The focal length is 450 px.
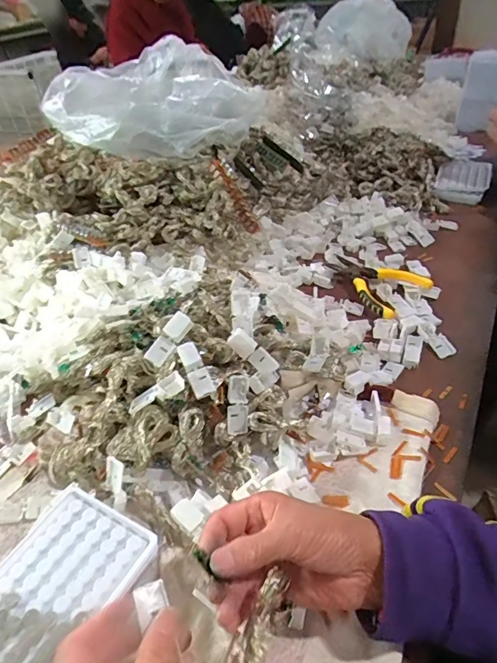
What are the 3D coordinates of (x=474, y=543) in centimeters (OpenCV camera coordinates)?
(15.0, 14.1, 29.8)

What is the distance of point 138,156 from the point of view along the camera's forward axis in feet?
2.309

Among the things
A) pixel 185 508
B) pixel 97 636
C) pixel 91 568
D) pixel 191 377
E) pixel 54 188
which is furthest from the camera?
pixel 54 188

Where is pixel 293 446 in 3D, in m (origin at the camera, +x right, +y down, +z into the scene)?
(0.043, 0.108, 0.422)

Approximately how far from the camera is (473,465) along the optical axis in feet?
3.902

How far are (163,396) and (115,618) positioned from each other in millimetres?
177

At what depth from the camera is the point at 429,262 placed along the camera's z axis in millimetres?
688

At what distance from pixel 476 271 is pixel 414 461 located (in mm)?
370

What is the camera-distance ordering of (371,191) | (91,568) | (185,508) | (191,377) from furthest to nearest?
(371,191), (191,377), (185,508), (91,568)

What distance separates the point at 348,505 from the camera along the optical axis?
0.391m

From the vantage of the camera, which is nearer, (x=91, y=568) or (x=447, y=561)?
(x=447, y=561)

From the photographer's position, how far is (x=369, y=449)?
433mm

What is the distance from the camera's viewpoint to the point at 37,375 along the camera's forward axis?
1.696 ft

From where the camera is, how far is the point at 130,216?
65.7 centimetres

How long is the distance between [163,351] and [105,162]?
1.531 feet

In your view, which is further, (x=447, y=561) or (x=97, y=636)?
(x=447, y=561)

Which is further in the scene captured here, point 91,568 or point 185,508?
point 185,508

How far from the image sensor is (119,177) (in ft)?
2.255

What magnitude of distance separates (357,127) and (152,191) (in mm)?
532

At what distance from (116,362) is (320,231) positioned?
467 mm

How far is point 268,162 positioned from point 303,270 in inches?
10.58

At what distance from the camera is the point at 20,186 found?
0.730 m

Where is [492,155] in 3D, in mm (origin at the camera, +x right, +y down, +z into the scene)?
(543, -392, 998)
